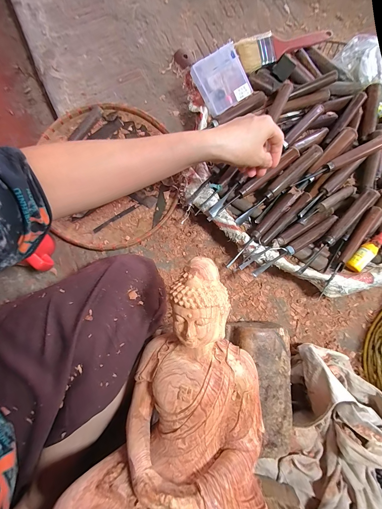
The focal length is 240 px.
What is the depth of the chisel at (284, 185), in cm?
39.3
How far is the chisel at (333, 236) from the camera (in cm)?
38.9
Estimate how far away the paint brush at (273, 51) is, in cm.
44.7
